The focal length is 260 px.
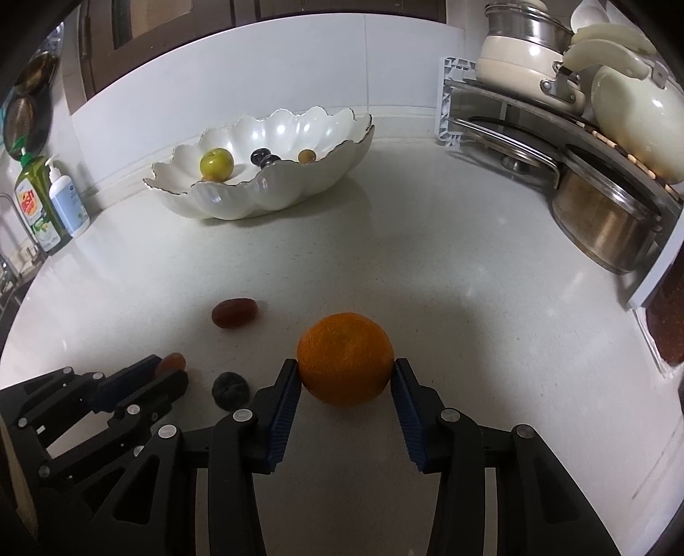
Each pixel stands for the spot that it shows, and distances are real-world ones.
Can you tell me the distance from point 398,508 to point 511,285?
0.178 m

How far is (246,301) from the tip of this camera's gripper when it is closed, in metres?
0.084

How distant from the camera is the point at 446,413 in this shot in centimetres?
7.5

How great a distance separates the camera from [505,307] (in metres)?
0.169

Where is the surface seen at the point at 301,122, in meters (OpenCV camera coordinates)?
(-0.071, -0.269, 0.347)

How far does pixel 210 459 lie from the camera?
54 mm

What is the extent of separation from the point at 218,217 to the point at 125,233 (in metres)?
0.206

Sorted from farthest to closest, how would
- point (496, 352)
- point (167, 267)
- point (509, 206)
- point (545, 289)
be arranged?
point (509, 206)
point (167, 267)
point (545, 289)
point (496, 352)

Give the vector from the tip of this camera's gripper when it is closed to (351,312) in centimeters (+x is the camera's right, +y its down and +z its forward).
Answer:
(0.3, -2.5, 4.4)

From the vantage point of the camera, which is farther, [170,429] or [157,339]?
[157,339]

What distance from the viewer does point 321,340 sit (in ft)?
0.372

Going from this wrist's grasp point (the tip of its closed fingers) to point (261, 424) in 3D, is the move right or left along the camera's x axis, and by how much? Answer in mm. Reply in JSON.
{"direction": "left", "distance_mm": 28}

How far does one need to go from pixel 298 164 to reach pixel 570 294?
0.844 feet

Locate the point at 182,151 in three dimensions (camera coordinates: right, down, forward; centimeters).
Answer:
(-24.2, -21.1, 29.3)

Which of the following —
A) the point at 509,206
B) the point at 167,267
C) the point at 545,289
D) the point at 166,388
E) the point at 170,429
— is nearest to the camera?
the point at 170,429

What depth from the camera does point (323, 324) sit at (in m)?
0.120

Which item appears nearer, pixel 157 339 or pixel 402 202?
pixel 157 339

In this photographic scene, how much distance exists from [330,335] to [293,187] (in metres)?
0.147

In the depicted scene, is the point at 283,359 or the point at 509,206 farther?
the point at 509,206

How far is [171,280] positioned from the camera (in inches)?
7.99

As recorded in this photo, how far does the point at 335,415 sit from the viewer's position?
0.424ft

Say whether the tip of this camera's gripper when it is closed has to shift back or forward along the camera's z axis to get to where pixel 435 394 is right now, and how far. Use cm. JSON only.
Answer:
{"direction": "back", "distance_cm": 4.1}

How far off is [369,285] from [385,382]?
89 millimetres

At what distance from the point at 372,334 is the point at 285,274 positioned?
10.7cm

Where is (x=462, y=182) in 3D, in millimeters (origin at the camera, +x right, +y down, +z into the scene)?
(151, -145, 298)

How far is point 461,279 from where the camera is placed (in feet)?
0.618

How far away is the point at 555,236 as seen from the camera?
22.6 centimetres
